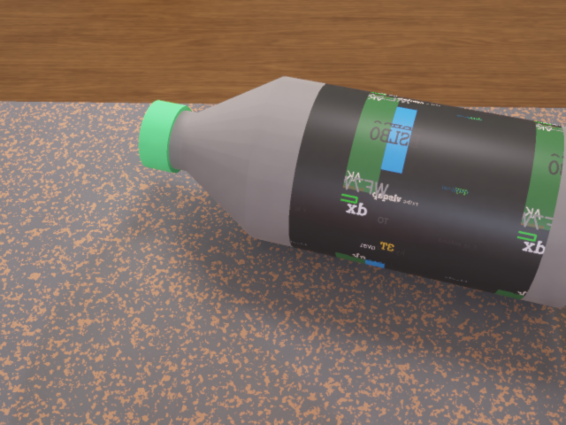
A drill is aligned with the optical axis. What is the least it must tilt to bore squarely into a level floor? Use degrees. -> approximately 39 degrees
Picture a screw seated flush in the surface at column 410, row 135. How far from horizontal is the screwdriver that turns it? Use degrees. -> approximately 79 degrees
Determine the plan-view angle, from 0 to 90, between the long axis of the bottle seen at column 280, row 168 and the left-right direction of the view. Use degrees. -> approximately 17 degrees
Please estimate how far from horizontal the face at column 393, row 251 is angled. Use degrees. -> approximately 90 degrees
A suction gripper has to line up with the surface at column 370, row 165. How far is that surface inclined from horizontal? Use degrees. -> approximately 33 degrees
